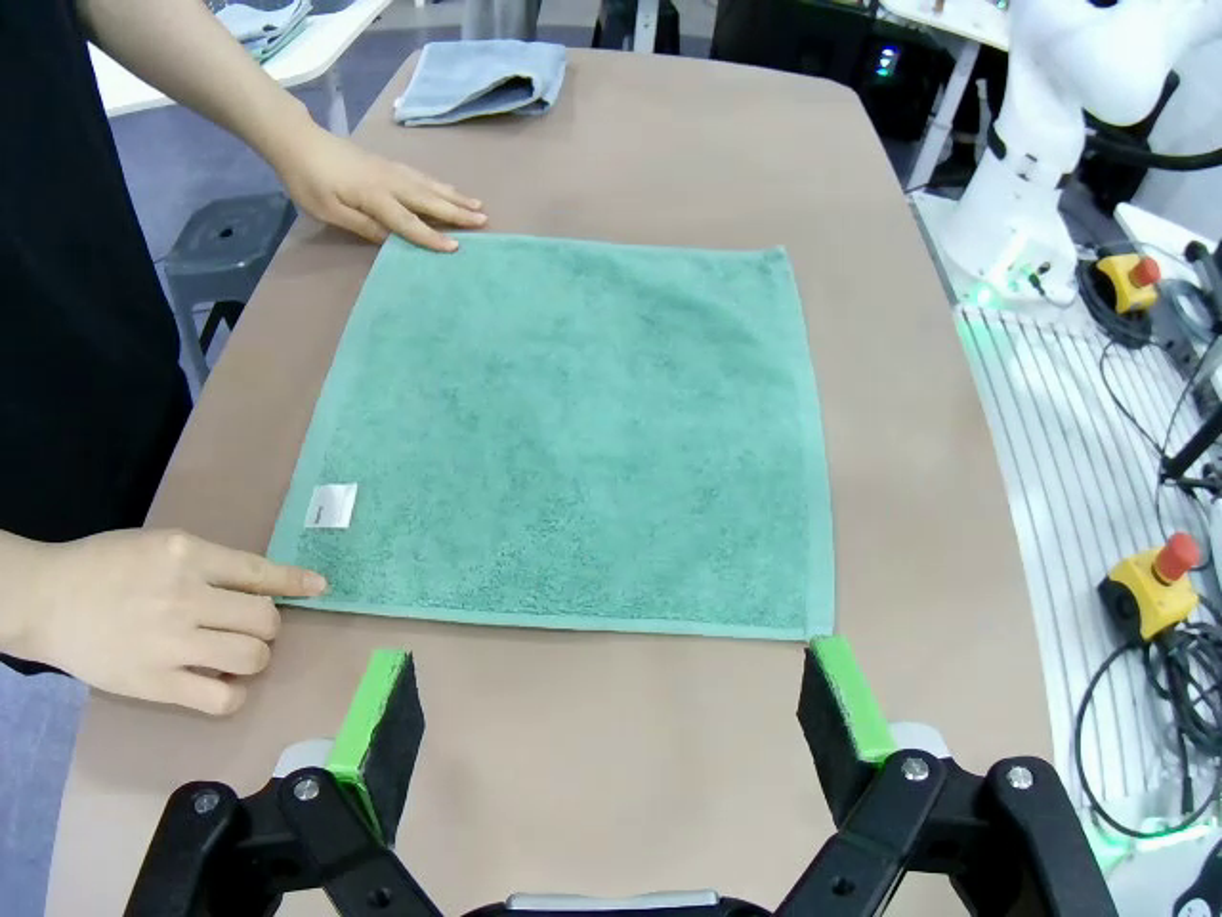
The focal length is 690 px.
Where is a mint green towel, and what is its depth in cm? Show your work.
Position in the image: (573, 428)
Edge pixels: (314, 419), (823, 449)
Size in the image = sqrt((823 - 314)^2 + (449 - 419)^2) = 510 px
Actual size ≈ 35.0 cm
Distance = focal length * actual size / size in the image = 690 * 35.0 / 510 = 47.4 cm
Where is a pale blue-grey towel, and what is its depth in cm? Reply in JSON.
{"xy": [476, 83], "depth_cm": 69.3}
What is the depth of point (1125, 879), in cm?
38.0
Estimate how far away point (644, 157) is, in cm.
64.6
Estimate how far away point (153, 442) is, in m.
0.450
